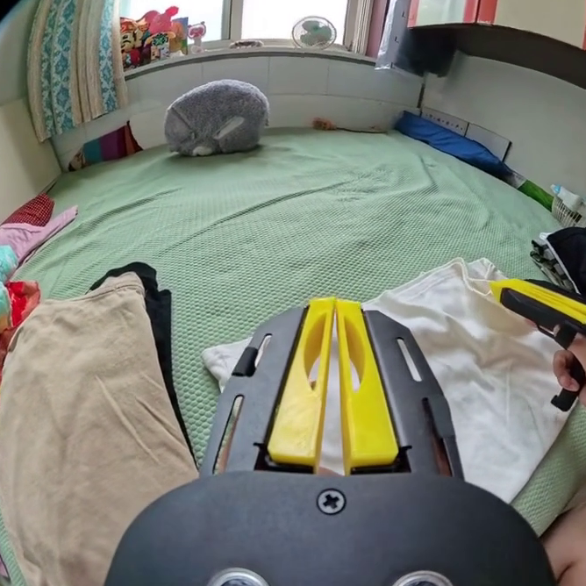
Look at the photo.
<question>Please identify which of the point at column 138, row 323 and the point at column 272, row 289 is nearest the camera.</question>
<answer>point at column 138, row 323</answer>
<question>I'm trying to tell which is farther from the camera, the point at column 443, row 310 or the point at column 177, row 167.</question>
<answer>point at column 177, row 167</answer>
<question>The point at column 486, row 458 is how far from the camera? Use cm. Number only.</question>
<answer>17.9</answer>
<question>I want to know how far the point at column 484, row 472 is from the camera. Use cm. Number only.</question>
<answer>16.8</answer>
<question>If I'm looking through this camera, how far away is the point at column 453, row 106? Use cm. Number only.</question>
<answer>112.7</answer>
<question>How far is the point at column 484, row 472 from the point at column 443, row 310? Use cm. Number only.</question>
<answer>23.1</answer>
